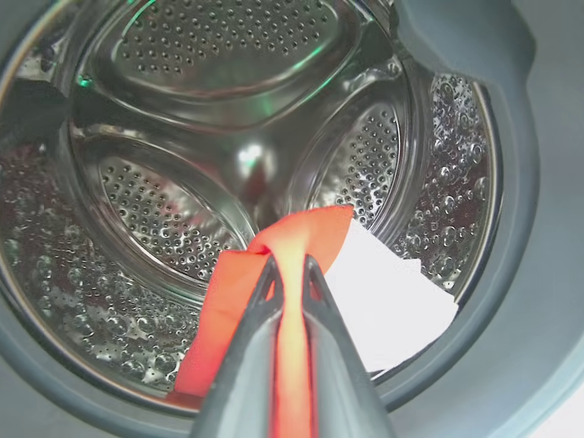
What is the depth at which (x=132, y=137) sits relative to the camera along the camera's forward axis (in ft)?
1.29

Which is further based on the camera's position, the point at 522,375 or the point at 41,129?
the point at 41,129

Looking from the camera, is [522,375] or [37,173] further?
[37,173]

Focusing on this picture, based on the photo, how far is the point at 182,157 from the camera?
415 mm

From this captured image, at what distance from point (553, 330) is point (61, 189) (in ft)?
1.47

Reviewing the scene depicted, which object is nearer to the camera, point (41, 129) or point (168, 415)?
point (168, 415)

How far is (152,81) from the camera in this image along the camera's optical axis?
14.48 inches

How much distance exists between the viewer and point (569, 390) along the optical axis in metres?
0.13

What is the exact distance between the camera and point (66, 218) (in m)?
0.34

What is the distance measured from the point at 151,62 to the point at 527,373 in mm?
446

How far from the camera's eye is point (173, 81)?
36.9cm

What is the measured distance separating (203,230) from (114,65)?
23.9 cm

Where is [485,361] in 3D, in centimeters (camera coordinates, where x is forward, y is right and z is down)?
(16.0, 10.5, 7.7)

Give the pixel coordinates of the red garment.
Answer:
[224, 303]

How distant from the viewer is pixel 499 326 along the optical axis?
0.15 m

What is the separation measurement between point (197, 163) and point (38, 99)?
0.18 meters

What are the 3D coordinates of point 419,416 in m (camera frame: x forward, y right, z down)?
(0.180, 0.077, 0.120)

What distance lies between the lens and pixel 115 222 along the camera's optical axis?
0.42 meters
